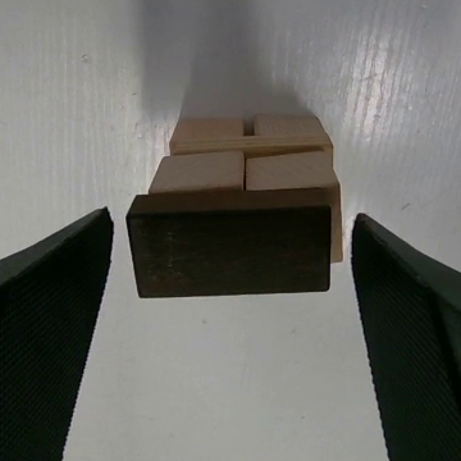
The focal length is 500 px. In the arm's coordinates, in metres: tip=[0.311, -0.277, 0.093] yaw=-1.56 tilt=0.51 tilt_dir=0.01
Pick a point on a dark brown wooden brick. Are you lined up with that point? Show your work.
Dark brown wooden brick: at (215, 242)
Where the gripper would land: (229, 221)
Error right in the image ≈ -0.004 m
Error up in the image ≈ -0.007 m
Image right, in the arm's axes = (cos(yaw), sin(yaw)) = (cos(-1.56), sin(-1.56)) = (0.011, -1.000)
Image up, in the arm's axes = (-sin(yaw), cos(yaw)) = (1.000, 0.011)
Move = error right × image right + error up × image up = -0.004 × (0.011, -1.000) + (-0.007) × (1.000, 0.011) = (-0.007, 0.004) m
New position = tip + move = (0.311, -0.277) + (-0.007, 0.004) = (0.304, -0.273) m
Distance to move = √((-0.007)² + 0.004²) = 0.008 m
Lined up (within 0.02 m)? 0.008 < 0.02, so yes
